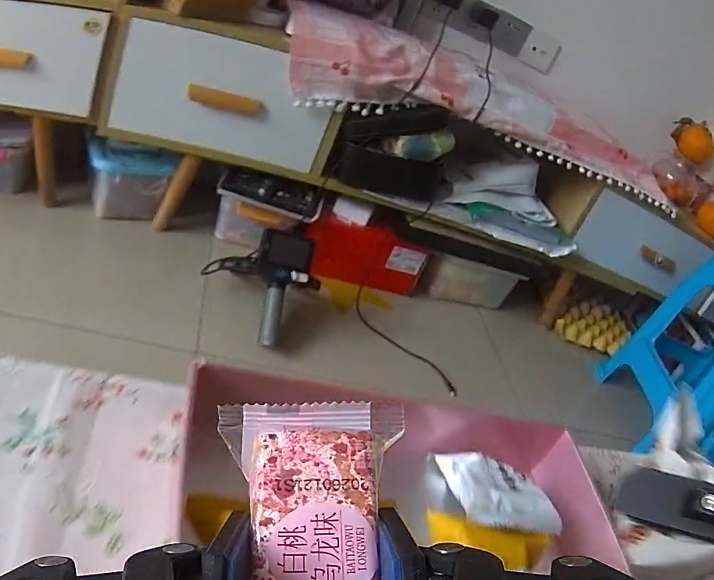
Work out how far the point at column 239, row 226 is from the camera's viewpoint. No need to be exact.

About 109cm

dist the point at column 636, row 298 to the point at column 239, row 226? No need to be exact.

About 101cm

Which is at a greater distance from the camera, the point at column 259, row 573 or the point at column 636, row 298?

The point at column 636, row 298

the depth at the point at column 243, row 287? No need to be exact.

About 101cm

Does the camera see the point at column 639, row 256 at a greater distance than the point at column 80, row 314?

Yes

